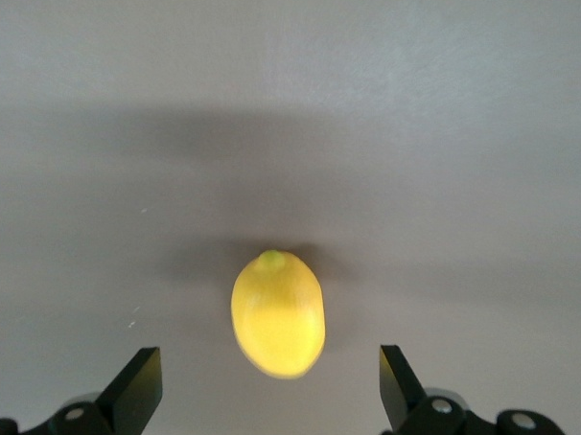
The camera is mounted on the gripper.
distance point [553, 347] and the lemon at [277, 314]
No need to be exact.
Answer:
About 22 centimeters apart.
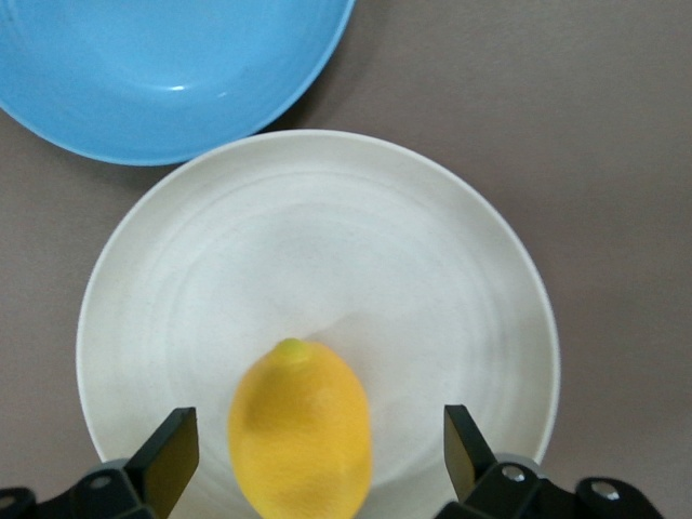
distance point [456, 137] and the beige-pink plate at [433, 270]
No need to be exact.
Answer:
About 7 centimeters apart.
